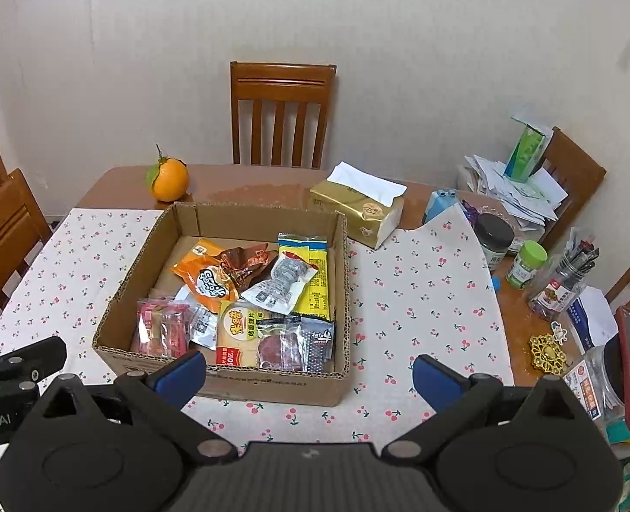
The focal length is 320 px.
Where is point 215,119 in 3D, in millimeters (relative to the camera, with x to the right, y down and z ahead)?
(-413, -581, 1221)

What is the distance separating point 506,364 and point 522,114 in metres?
1.254

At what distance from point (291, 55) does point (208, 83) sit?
0.347 metres

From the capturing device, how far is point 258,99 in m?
1.102

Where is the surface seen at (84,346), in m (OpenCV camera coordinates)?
(-0.301, 0.112, 0.328)

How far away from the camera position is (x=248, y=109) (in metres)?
1.143

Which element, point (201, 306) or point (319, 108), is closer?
point (201, 306)

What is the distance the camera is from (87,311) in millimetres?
367

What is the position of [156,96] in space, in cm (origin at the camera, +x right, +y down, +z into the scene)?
(-66.4, -69.1, 112.7)

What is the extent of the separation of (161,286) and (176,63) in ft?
3.598

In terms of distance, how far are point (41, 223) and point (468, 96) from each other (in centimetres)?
146.0

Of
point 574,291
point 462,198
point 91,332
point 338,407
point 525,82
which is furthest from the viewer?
point 525,82

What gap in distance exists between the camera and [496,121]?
1.151m

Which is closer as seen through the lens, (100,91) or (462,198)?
(462,198)

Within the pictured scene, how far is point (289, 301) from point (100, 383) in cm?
26.2

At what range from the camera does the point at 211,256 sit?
39.5cm

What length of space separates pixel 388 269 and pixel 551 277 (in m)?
0.271

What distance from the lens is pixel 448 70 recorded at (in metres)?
1.037

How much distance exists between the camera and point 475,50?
95.8cm

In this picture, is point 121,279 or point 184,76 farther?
point 184,76

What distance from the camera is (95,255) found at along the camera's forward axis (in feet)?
1.462

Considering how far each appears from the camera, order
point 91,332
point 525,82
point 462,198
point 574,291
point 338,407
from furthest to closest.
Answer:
1. point 525,82
2. point 462,198
3. point 574,291
4. point 91,332
5. point 338,407

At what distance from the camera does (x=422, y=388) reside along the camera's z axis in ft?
0.401
